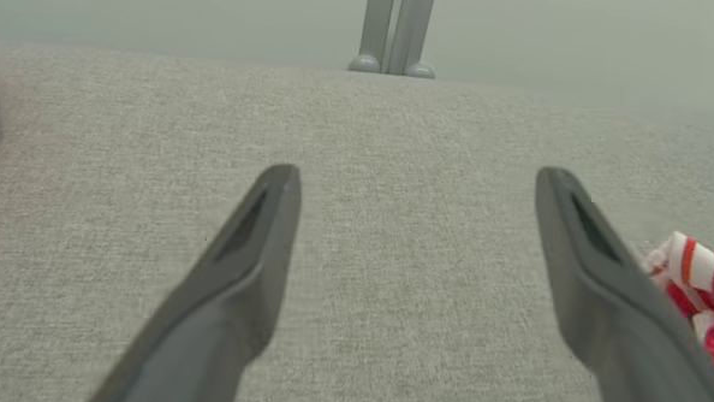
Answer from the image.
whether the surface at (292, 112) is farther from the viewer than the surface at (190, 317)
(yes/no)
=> yes
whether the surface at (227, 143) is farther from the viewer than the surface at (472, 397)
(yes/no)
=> yes
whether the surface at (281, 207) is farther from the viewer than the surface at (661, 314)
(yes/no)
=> yes
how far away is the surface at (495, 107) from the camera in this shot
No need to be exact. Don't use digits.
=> three hundred ninety-eight millimetres
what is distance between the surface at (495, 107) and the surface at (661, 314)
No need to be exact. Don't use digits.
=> three hundred thirty-seven millimetres
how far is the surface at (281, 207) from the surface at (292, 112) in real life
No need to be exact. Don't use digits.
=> two hundred fifty-seven millimetres
